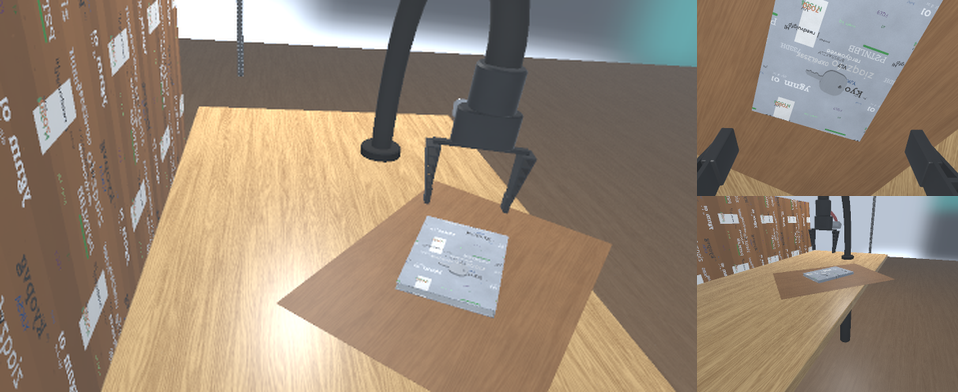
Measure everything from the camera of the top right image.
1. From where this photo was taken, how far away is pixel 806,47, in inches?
8.1 in from the camera.
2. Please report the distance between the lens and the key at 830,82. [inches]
About 8.8 in from the camera.
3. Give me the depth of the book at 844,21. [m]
About 0.191 m.
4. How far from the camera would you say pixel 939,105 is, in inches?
It's 10.1 in away.
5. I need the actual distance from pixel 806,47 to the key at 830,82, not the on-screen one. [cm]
It's about 4.4 cm.
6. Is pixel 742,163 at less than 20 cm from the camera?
No.
